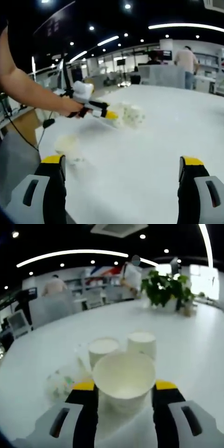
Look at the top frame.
Prompt: Which has the larger distance to the camera, the pale blurred cup at pixel (66,143) or the surface at (147,55)?
Response: the surface at (147,55)

Prompt: What's the z-distance of the surface at (194,117) from the camera?
Response: 35.2 centimetres

Prompt: Estimate depth: the surface at (125,84).
Response: 508.6 centimetres

Prompt: Distance of the surface at (188,128) from the lens?
Response: 29.7 centimetres

Prompt: Depth estimate for the surface at (89,168), please.
Response: 23.9 centimetres

